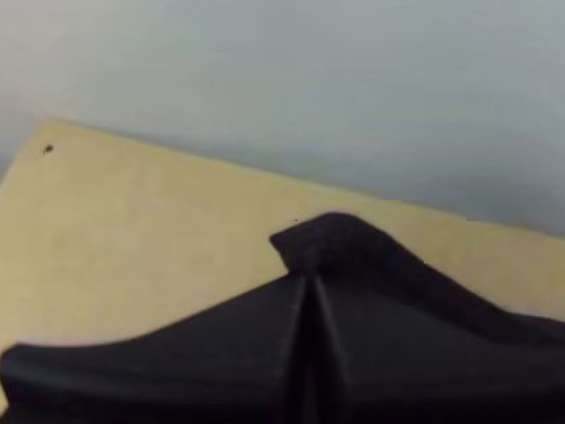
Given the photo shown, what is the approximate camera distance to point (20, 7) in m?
0.243

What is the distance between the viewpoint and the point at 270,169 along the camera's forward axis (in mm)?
325

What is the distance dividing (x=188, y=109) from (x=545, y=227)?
0.943ft

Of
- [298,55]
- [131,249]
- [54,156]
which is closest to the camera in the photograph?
[298,55]

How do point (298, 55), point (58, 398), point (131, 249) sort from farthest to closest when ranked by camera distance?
point (131, 249) → point (298, 55) → point (58, 398)

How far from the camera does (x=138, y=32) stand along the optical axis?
249 millimetres

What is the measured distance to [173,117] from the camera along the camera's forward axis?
304 millimetres

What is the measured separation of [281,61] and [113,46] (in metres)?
0.109

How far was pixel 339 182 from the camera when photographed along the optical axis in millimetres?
323

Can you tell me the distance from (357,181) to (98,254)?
18.4 cm

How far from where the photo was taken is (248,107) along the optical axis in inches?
11.20

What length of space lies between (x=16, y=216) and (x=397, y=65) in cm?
27.0

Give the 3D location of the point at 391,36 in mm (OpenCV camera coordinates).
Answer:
(58, -92, 223)

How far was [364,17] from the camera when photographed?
8.54 inches

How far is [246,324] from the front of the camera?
0.068 meters

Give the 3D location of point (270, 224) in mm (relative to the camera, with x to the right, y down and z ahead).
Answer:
(-8, 8, 293)

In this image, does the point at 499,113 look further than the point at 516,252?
No

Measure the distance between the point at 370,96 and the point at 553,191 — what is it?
0.160 m

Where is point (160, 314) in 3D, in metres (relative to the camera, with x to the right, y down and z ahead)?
(-0.072, 0.061, 0.258)

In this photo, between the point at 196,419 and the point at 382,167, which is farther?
the point at 382,167

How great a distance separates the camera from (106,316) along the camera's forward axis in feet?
0.831

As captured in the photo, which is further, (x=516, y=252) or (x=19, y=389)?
(x=516, y=252)

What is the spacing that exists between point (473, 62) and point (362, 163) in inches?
4.22
